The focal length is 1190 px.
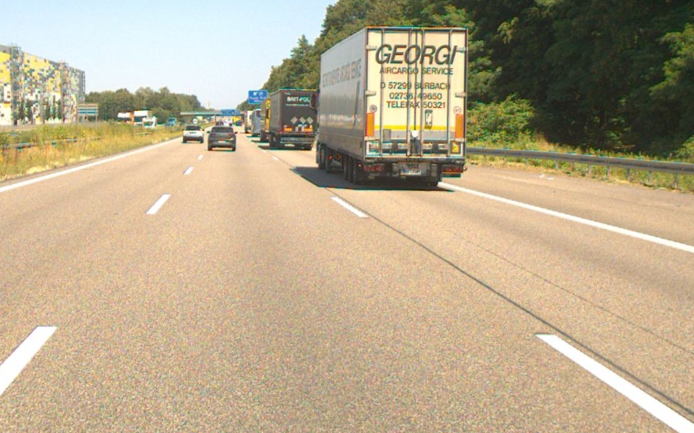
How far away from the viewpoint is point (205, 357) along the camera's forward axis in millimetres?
7796

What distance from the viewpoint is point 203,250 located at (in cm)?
1444

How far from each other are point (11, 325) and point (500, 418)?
4.06 meters

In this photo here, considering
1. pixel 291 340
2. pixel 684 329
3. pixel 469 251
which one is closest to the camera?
pixel 291 340

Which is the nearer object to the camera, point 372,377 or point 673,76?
point 372,377

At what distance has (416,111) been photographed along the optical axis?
29.1 meters

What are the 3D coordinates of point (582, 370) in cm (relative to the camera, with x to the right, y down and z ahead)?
(149, 93, 778)

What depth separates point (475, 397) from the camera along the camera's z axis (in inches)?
270

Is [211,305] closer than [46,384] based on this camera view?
No

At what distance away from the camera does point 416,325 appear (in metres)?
9.22

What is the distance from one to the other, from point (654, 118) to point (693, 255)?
5909 cm

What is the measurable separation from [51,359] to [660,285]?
678 centimetres

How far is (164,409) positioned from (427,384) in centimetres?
163

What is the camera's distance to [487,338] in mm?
8806

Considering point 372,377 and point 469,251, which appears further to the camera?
point 469,251

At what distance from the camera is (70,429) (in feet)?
19.4

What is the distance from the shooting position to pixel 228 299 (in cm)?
1036

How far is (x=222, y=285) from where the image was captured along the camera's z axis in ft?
37.0

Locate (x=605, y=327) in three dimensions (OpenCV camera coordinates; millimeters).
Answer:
(1995, 814, 9469)

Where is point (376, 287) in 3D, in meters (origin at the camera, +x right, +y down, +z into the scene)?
(0.27, 0.64, 11.45)

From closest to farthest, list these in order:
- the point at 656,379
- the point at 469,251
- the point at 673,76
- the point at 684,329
the point at 656,379
the point at 684,329
the point at 469,251
the point at 673,76

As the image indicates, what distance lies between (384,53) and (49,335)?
837 inches

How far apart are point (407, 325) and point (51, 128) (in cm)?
4639
